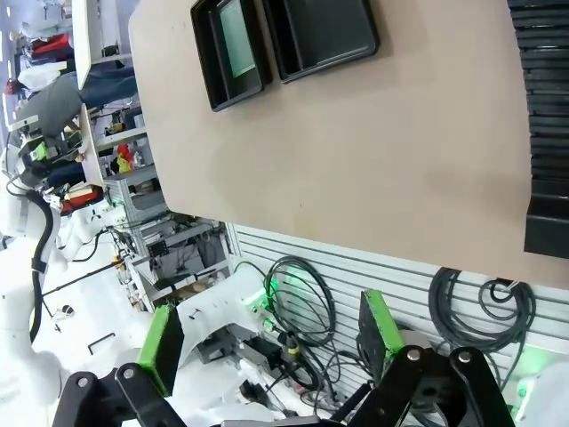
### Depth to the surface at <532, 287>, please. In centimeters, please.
34.6

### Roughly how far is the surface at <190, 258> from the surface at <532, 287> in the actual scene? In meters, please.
3.023

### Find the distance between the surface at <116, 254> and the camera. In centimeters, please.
250.0

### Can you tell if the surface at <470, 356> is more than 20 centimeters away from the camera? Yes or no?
No.

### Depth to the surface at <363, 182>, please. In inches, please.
13.9

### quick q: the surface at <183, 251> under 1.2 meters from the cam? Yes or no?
No.

